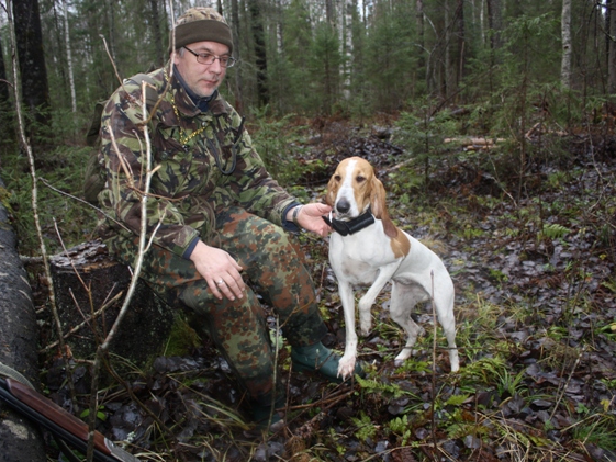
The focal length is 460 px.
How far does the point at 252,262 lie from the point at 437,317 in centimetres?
154

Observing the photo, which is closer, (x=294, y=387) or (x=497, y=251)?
(x=294, y=387)

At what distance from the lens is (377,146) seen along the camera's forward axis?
10.0 meters

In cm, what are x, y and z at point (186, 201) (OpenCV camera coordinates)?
(-83, -20, 314)

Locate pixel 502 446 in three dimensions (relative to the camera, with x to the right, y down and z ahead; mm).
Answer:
(1097, 1215, 2639)

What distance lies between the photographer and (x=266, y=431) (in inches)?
105

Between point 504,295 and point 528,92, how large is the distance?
141 inches

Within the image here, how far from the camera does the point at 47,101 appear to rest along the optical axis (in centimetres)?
928

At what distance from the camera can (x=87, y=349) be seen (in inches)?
126

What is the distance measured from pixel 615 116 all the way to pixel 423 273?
8.42 meters

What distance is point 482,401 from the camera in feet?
9.86

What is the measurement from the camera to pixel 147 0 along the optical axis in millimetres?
16347

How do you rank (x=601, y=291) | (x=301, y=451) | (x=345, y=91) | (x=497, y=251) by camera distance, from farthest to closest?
(x=345, y=91), (x=497, y=251), (x=601, y=291), (x=301, y=451)

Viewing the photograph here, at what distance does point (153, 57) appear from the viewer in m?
19.3

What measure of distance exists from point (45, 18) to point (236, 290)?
19124 mm

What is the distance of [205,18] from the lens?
2949mm

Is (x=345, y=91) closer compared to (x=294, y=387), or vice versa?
(x=294, y=387)

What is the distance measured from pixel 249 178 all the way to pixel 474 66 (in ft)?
38.4

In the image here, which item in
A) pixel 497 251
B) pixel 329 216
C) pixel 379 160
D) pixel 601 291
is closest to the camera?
pixel 329 216

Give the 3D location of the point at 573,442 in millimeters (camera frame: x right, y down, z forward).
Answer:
(1496, 1193, 2638)

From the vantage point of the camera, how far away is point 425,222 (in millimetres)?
6474

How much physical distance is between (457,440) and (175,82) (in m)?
2.81
